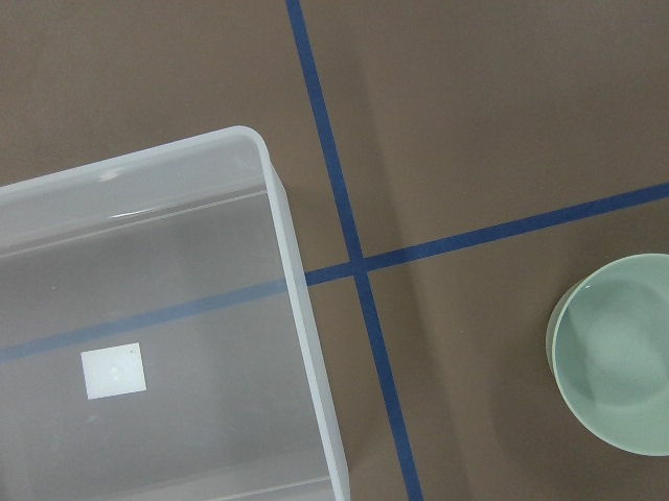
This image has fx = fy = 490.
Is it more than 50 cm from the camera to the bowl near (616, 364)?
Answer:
nope
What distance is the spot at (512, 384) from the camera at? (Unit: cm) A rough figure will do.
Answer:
Approximately 36 cm.
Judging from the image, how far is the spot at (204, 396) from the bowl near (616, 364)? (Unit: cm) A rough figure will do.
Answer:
I get 30 cm.
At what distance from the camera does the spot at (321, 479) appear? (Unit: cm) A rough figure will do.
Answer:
Close to 36 cm.
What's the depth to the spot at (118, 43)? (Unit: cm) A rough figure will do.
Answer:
Approximately 39 cm.
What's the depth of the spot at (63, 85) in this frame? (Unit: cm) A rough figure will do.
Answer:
Maybe 39 cm.
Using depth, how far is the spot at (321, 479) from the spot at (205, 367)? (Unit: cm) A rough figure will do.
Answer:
The distance is about 12 cm.
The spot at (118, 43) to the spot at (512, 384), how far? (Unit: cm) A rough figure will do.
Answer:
roughly 41 cm
